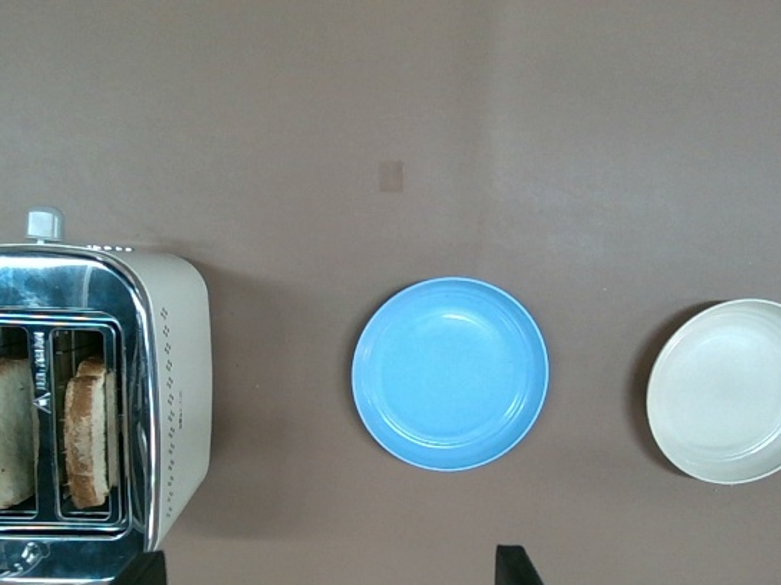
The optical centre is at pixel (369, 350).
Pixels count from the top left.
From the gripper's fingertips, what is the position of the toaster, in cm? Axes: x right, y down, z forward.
(-20.7, -9.5, 20.7)
